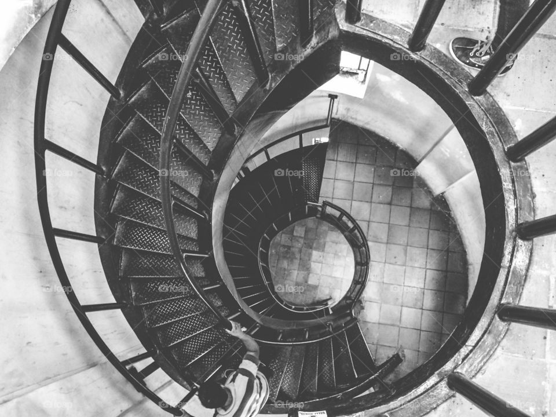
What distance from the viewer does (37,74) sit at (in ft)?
8.62

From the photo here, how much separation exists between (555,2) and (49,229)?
12.1ft

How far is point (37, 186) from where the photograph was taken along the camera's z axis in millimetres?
2500

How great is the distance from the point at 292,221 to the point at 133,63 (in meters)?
3.58

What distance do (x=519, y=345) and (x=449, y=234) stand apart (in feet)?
9.87

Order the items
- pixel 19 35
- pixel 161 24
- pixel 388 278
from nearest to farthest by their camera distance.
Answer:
pixel 19 35, pixel 161 24, pixel 388 278

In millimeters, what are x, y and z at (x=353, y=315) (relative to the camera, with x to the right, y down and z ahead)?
(1106, 1573, 5148)

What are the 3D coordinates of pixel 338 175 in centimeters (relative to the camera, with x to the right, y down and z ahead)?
(106, -58, 616)

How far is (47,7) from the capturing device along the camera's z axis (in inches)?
99.9

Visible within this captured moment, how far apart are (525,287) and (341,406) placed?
2304mm

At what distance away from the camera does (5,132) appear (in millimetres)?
2504

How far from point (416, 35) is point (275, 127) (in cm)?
313

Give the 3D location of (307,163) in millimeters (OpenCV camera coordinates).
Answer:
(490, -738, 5781)

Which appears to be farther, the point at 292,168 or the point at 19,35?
the point at 292,168

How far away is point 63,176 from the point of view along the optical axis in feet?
10.1

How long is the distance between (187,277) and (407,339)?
4.16 meters

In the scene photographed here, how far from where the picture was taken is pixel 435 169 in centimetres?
547

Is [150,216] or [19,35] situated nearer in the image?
[19,35]

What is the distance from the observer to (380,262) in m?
5.87

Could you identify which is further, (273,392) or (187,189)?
(273,392)

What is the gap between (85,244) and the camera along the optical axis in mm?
3389

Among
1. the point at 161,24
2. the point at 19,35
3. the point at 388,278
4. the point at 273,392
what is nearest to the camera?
the point at 19,35

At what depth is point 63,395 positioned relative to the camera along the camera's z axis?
9.64 feet
